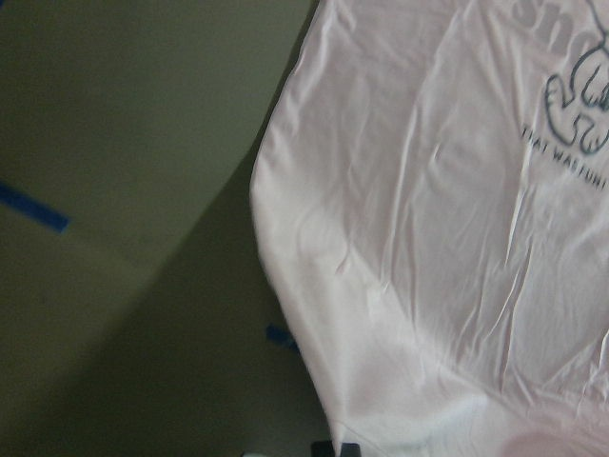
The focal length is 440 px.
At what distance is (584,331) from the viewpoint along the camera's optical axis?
42.3cm

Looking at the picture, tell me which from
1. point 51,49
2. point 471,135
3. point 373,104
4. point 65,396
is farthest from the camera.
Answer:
point 471,135

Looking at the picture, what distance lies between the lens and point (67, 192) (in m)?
0.272

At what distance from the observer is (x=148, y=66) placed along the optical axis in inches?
11.11

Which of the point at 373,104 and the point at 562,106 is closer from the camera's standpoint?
the point at 373,104

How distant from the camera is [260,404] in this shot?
0.322 meters

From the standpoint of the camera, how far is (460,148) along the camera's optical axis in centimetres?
38.0

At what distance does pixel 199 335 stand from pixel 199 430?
0.068 metres

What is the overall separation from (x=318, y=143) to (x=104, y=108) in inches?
5.60

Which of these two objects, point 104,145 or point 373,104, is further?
point 373,104

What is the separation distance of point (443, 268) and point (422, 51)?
0.580ft

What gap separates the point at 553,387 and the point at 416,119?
0.284 m

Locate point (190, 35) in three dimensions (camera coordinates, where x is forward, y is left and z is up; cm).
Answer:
(28.9, 7.4, 12.7)

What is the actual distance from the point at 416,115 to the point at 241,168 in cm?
14.0

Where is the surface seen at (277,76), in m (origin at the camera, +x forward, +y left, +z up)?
(0.308, 0.019, 0.108)

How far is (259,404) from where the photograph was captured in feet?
1.055

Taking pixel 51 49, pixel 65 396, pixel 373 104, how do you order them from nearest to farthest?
pixel 51 49
pixel 65 396
pixel 373 104

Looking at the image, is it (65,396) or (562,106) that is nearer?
(65,396)

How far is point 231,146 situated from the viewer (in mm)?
302

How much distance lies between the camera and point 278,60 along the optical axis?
308 mm

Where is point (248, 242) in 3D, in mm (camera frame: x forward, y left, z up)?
(307, 39, -8)

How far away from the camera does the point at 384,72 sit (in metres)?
0.334

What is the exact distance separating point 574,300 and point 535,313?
0.047 m
